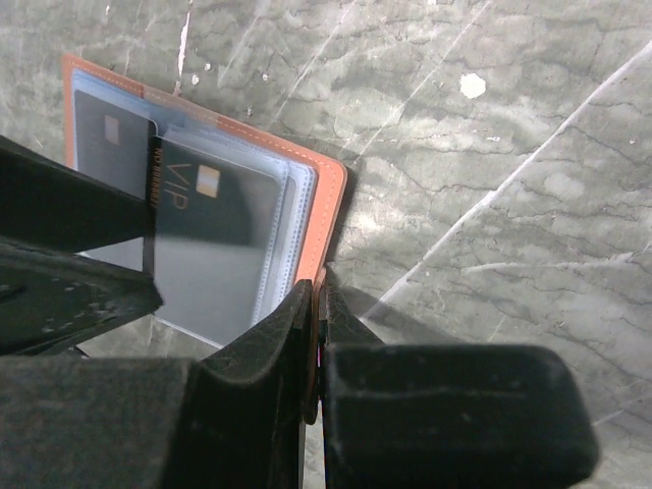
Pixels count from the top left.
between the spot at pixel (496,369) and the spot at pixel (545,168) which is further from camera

spot at pixel (545,168)

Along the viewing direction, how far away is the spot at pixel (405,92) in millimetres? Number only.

128

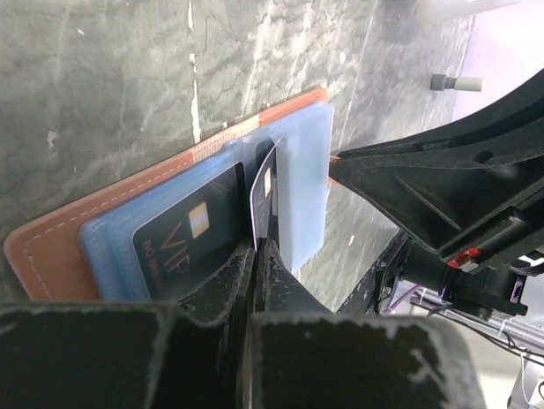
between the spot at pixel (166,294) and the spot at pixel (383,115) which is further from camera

spot at pixel (383,115)

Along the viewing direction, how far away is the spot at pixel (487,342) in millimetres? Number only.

900

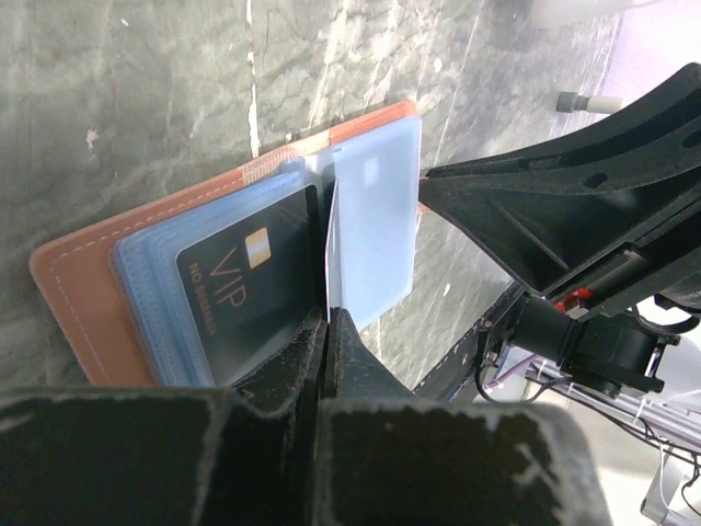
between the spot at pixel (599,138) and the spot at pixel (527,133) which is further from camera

spot at pixel (527,133)

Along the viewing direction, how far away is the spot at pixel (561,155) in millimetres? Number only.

188

